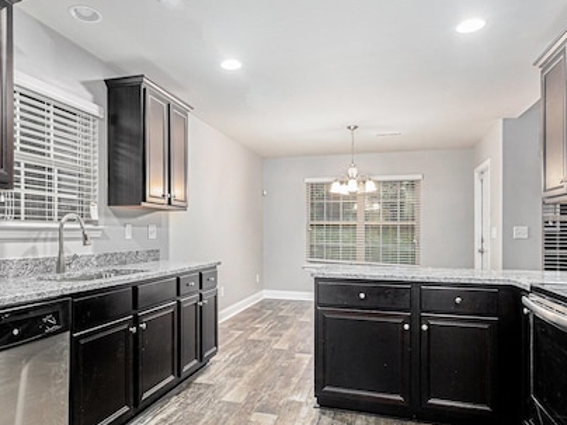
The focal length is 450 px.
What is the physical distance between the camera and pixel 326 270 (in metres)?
3.09

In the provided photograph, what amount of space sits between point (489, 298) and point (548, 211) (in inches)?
129

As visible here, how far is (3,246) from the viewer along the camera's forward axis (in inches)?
97.4

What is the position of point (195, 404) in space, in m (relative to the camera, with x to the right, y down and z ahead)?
(-0.62, 1.35, 3.05)

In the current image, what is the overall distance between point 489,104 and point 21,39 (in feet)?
14.1

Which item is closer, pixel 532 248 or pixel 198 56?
pixel 198 56

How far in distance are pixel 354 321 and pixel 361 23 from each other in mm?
1909

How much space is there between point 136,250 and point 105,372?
1.56 metres

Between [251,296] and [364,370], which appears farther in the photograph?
[251,296]

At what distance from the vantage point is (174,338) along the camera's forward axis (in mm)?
3181

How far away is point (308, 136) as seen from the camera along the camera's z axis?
636 centimetres

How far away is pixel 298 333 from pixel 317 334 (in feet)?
7.72

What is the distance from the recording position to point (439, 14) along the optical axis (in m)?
2.90

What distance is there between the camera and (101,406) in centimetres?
234

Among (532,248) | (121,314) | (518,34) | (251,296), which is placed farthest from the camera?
(251,296)

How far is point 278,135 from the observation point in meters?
6.25

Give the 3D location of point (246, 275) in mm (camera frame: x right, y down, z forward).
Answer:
(-592, 995, 6964)

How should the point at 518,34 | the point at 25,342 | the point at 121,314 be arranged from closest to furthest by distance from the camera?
the point at 25,342, the point at 121,314, the point at 518,34

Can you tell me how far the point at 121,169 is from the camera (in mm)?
3451

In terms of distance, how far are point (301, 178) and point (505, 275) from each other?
5.26m

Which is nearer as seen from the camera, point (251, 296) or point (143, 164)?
point (143, 164)

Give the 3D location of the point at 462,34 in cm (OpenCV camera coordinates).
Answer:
(118, -118, 319)

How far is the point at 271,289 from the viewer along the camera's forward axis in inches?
311
